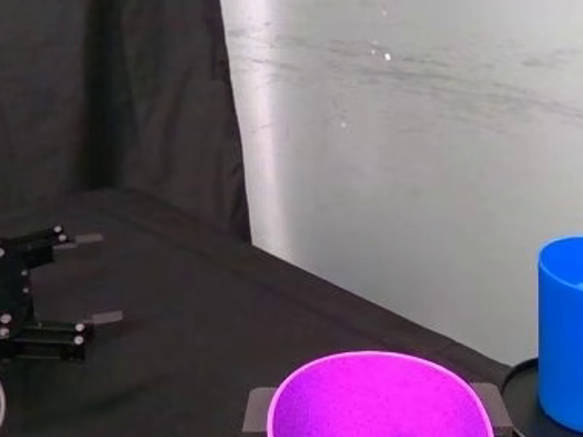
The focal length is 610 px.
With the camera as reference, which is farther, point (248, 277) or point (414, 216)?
point (414, 216)

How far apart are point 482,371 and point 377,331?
0.099 m

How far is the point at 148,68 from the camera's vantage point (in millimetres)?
935

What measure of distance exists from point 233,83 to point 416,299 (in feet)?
1.636

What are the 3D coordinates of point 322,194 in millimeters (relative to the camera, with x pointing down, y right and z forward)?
(-41, 54, 1031)

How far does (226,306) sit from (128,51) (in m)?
0.495

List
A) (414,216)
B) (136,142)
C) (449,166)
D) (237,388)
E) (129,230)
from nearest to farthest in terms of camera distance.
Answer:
(237,388) → (129,230) → (449,166) → (414,216) → (136,142)

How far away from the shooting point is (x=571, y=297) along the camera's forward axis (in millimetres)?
259

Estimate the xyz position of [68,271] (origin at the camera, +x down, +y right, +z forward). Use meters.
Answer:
(0.057, -0.241, 0.672)

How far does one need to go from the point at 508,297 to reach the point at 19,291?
0.632 meters

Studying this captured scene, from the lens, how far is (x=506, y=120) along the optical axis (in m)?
0.735

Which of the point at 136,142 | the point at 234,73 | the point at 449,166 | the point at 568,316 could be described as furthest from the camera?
the point at 234,73

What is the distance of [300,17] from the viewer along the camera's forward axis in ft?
3.095

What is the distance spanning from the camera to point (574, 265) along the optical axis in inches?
11.85

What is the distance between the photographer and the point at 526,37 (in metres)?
0.685

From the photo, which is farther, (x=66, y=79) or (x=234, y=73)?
(x=234, y=73)

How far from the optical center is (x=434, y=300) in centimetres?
91.6

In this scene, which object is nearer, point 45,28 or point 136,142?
point 45,28

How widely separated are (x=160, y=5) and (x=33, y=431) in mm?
663

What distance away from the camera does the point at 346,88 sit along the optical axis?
91.6cm

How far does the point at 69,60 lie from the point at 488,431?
32.16 inches

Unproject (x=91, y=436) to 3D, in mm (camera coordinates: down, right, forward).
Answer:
(153, -140, 435)

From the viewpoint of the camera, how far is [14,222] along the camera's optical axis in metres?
0.805
